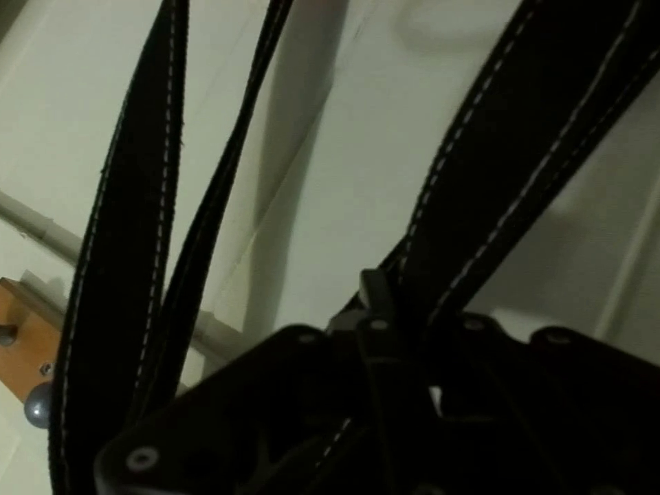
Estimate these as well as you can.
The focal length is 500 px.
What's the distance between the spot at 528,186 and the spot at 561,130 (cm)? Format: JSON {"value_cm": 1.6}
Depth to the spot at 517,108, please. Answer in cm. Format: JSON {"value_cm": 13.3}
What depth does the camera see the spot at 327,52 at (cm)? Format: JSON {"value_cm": 28.5}
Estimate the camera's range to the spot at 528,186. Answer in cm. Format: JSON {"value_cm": 13.0}
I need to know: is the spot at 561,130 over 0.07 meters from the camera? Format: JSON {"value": true}
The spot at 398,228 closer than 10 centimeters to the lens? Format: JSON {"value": false}
